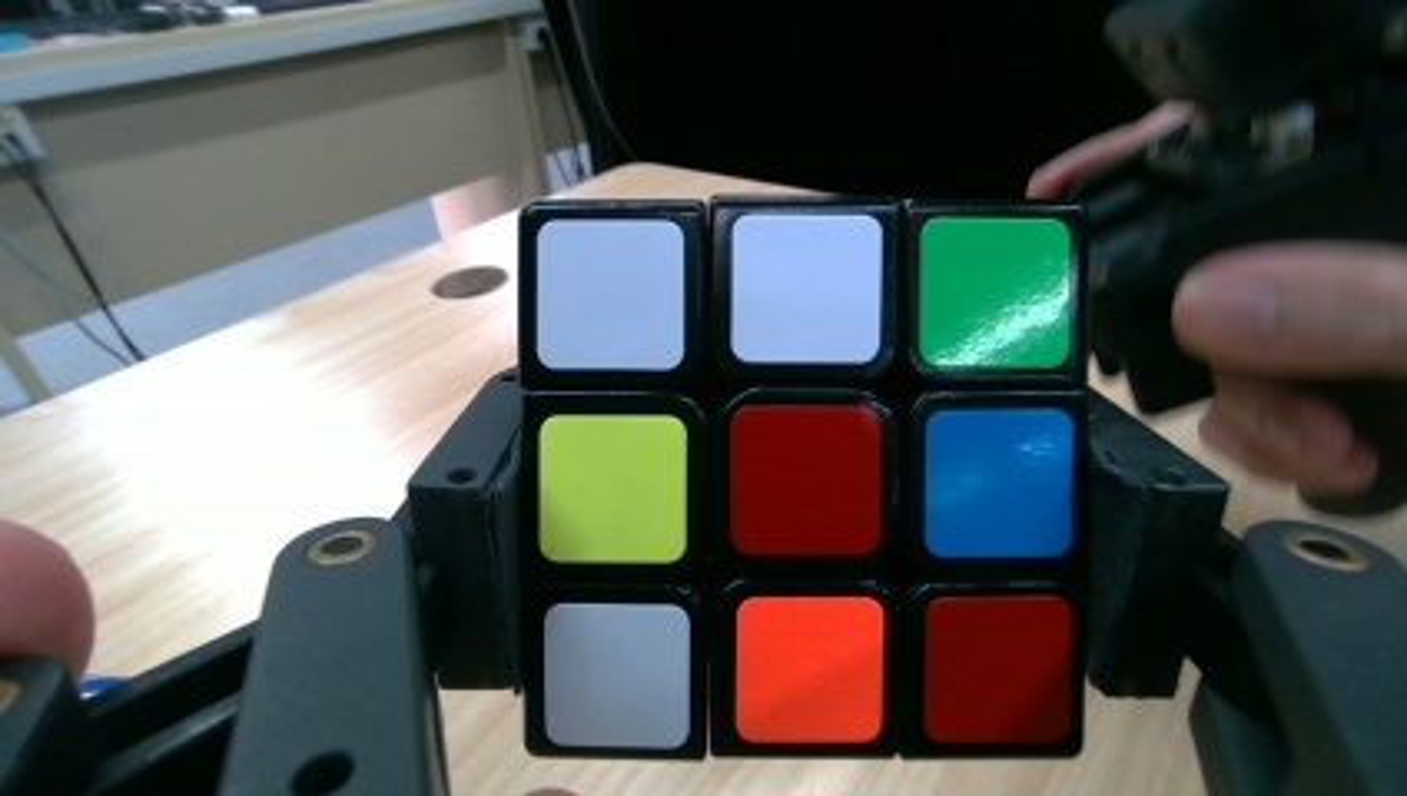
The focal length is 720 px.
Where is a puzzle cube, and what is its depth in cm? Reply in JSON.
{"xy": [801, 479], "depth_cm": 7.7}
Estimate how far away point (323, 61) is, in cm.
142.8
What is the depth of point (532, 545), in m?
0.079
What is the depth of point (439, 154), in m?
1.685
